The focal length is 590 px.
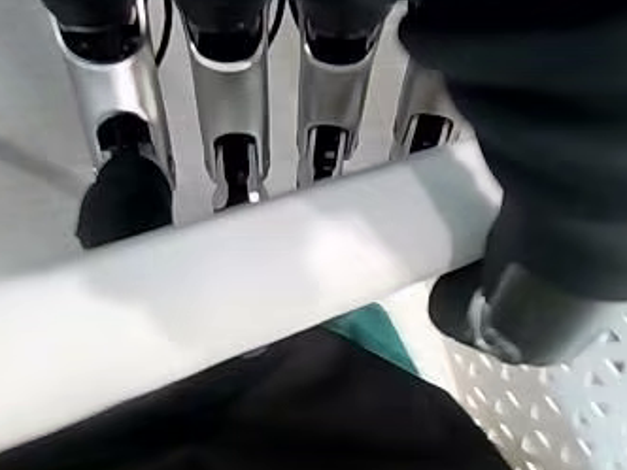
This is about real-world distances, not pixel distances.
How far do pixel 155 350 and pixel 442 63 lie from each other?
6.8 centimetres

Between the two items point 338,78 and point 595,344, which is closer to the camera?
point 338,78

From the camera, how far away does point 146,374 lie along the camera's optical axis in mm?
101

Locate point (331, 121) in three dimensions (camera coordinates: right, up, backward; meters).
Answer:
(0.005, 0.030, -0.158)

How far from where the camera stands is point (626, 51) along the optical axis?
4.9 centimetres

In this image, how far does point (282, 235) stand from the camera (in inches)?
4.30

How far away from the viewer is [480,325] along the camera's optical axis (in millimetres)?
104

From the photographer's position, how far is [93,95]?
13.0 centimetres

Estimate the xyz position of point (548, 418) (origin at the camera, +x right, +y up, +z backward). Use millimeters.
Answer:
(78, -61, -193)

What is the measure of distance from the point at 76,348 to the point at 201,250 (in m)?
0.027

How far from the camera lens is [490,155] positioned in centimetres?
7.0

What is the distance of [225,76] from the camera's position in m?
0.146

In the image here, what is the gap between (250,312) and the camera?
10.9 cm

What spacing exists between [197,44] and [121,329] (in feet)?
0.241

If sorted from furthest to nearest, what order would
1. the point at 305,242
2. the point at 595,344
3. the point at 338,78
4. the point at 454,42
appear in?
the point at 595,344 → the point at 338,78 → the point at 305,242 → the point at 454,42

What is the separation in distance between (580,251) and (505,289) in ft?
0.061

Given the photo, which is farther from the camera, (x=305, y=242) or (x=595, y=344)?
(x=595, y=344)

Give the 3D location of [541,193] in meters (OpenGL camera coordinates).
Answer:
(0.026, 0.005, -0.069)

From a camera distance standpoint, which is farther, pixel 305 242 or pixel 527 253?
pixel 305 242

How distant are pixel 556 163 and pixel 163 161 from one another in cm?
10.0

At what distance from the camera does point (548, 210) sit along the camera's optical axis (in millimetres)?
70

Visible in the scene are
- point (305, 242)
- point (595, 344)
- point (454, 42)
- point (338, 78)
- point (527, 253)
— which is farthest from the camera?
point (595, 344)
